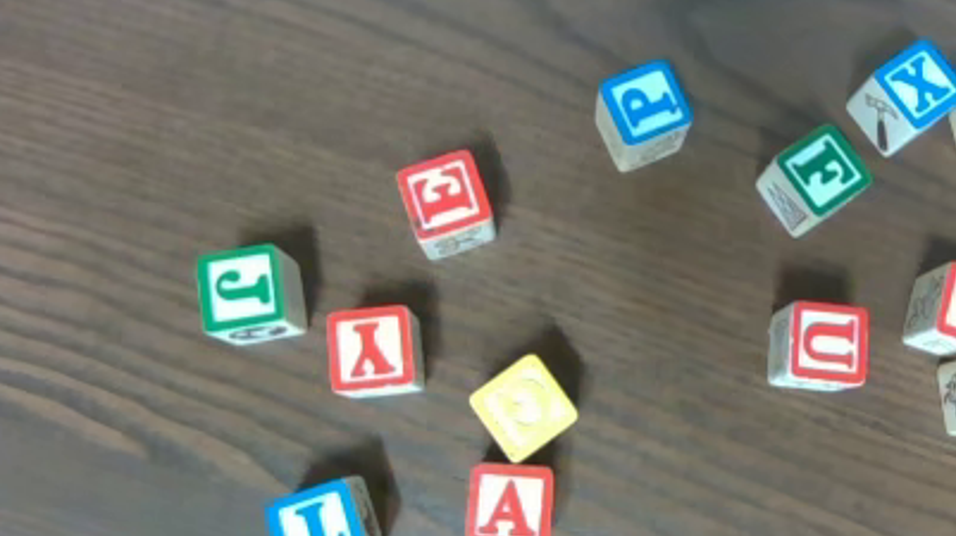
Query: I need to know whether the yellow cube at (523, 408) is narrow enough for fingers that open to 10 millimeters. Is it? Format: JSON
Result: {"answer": false}
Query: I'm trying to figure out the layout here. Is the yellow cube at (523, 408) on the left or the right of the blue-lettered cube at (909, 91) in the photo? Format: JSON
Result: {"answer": "left"}
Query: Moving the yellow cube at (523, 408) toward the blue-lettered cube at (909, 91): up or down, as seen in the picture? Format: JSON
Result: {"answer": "up"}
